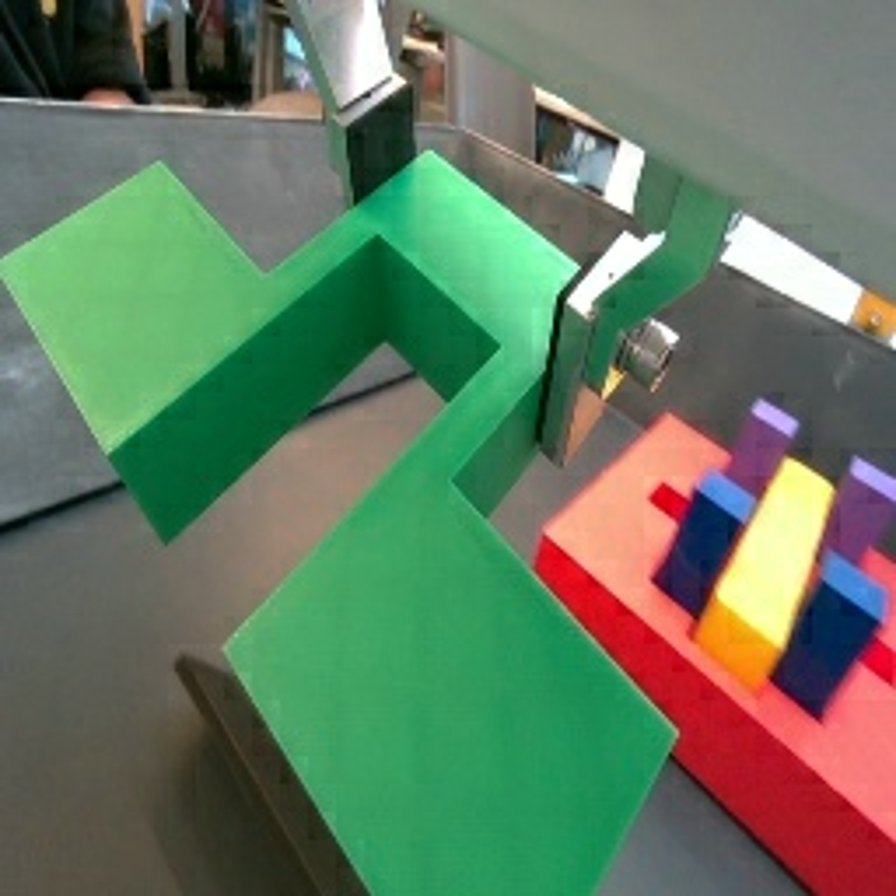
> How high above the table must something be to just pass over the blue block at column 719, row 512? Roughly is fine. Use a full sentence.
The top of the blue block at column 719, row 512 is 11 cm above the table.
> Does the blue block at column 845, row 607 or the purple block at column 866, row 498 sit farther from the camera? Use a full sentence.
In this photo, of the blue block at column 845, row 607 and the purple block at column 866, row 498, the more distant one is the purple block.
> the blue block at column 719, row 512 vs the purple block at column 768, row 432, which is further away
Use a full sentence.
Between the blue block at column 719, row 512 and the purple block at column 768, row 432, the greater distance from the camera belongs to the purple block.
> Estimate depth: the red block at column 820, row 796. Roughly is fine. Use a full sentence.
The range from the camera to the red block at column 820, row 796 is 27 cm.
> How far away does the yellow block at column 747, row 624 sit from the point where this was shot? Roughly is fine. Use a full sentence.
The range from the camera to the yellow block at column 747, row 624 is 29 cm.
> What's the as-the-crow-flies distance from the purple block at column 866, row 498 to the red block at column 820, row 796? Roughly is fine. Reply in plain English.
Straight-line distance, the purple block at column 866, row 498 to the red block at column 820, row 796: 18 cm.
